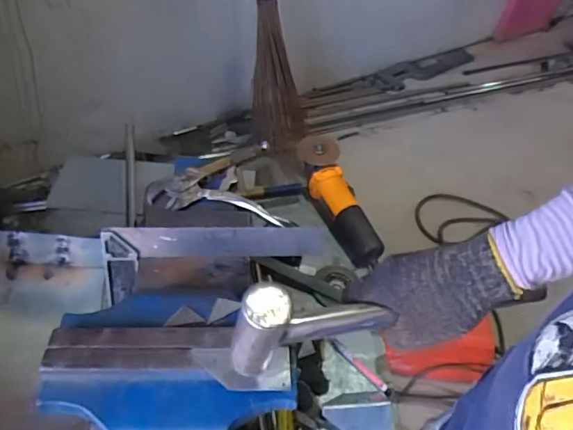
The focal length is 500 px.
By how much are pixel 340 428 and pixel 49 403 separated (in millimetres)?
407

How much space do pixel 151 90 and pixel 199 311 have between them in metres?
1.392

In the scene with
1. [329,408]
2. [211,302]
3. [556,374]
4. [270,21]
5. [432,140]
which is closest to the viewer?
[556,374]

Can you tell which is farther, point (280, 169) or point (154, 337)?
point (280, 169)

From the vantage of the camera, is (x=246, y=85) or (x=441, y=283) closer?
(x=441, y=283)

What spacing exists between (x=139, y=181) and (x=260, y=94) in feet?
3.386

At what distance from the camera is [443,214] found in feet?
5.878

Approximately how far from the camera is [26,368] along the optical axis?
80.0 cm

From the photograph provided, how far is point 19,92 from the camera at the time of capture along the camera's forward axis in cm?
154.4

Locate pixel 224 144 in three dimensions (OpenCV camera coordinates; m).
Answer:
(-0.239, -0.274, 1.963)

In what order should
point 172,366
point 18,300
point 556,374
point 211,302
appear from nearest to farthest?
1. point 556,374
2. point 172,366
3. point 211,302
4. point 18,300

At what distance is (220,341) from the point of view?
1.738 feet

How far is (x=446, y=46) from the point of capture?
2.581m

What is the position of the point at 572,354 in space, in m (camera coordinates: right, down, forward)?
(0.161, 0.079, 0.284)

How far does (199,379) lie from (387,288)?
0.728 feet

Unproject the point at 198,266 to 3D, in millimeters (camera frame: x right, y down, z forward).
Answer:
(-120, 71, 691)

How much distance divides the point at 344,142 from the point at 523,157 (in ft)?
2.448

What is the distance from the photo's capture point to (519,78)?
247.8 cm

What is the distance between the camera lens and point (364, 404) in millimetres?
739

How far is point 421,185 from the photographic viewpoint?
1.899 m

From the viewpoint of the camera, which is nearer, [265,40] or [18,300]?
[18,300]

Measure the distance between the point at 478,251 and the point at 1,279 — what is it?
0.724 m

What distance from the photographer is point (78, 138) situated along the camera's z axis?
1738 mm
